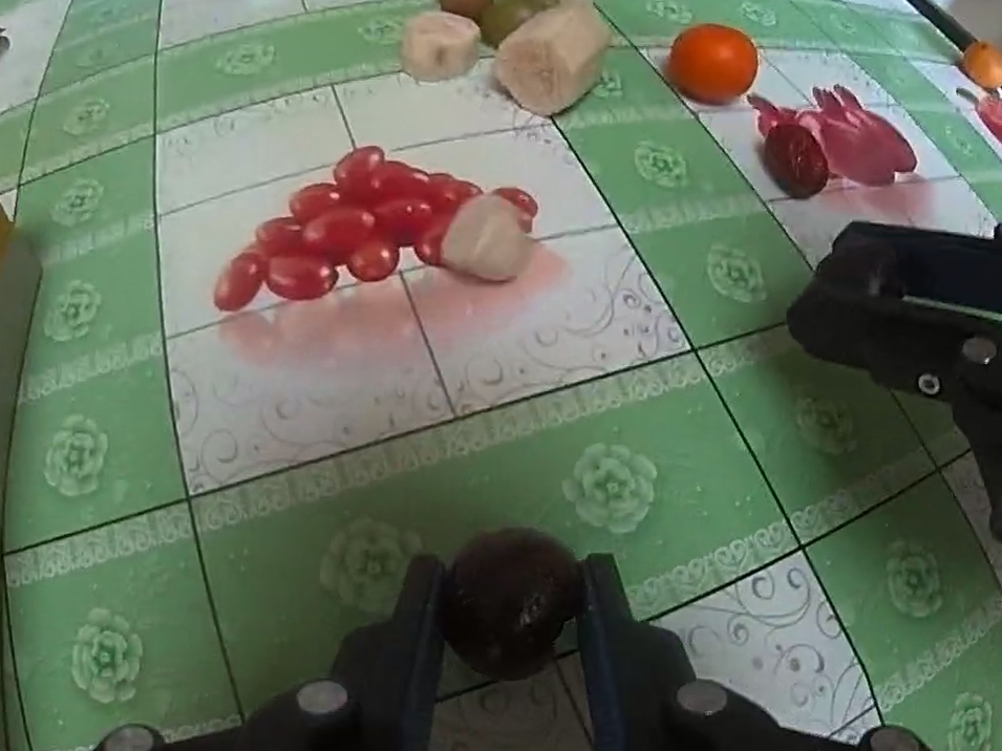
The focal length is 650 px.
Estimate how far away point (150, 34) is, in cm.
22.2
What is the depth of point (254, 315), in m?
0.161
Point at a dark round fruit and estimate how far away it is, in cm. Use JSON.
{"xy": [514, 583], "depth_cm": 10.7}
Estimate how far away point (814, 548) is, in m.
0.146
